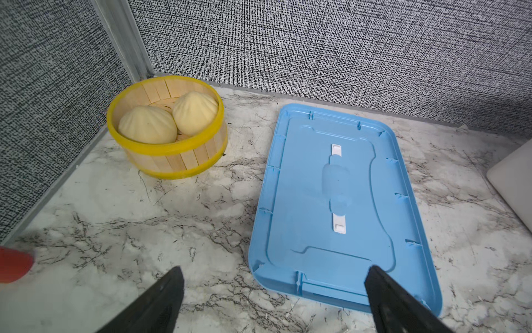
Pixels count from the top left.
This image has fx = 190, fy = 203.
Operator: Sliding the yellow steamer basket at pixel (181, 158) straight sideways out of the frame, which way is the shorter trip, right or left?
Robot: left
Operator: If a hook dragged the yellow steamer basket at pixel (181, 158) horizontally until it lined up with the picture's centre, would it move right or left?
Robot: right
